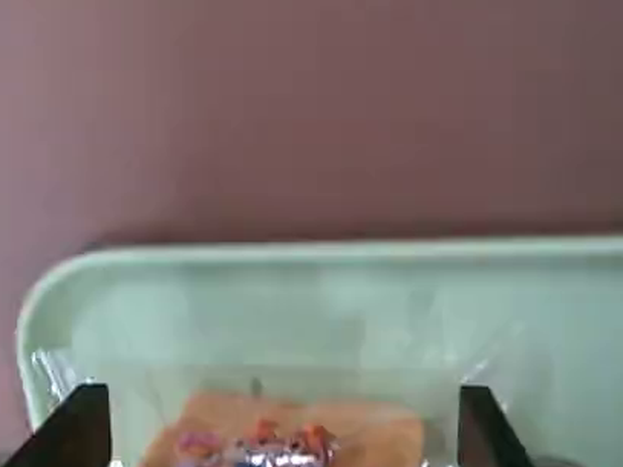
Q: How long would a straight line from the spot at (5,72) to the spot at (571,333) be? Report lengths in millimetres. A rough figure will do. Write numbers in words.
A: One hundred eighty millimetres.
Q: What's the depth of the spot at (124,322) in this frame? Report lengths in millimetres. A rough figure will do. Write numbers in words.
A: One hundred eighty-six millimetres.
Q: Camera-to-spot at (8,11) range? Report lengths in millimetres. A rough figure will do. Write numbers in words.
A: One hundred sixty-four millimetres.
Q: From the viewpoint of this shot, is the spot at (571,333) under 70 millimetres away? Return a boolean.
A: False
Q: Depth estimate for the spot at (28,218), please. Report lengths in millimetres. A rough figure will do. Write numbers in words.
A: One hundred eighty-two millimetres.
Q: What distance separates the spot at (377,101) from the camera? Report lengths in millimetres. A rough figure will do. Write numbers in words.
A: One hundred sixty millimetres.
Q: Is the separation between the spot at (5,72) and the camera under 300 millimetres? Return a boolean.
A: True
